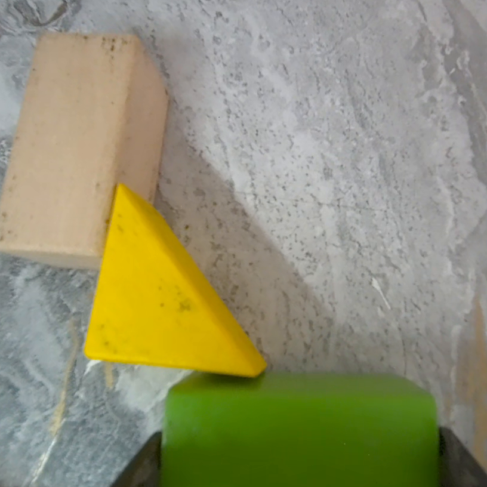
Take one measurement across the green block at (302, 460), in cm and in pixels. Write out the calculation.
True span ≈ 6.0 cm
Edges: (161, 458), (438, 463)
Span in the image = sqrt((438 - 161)^2 + (463 - 458)^2) = 277 px
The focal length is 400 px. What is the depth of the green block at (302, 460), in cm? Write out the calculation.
Depth = focal length * true span / span in the image = 400 * 6.0 / 277 = 8.7 cm
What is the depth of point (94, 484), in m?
0.113
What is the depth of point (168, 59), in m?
0.145
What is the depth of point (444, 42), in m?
0.145
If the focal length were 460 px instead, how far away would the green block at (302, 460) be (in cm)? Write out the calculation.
Depth = focal length * true span / span in the image = 460 * 6.0 / 277 = 10.0 cm
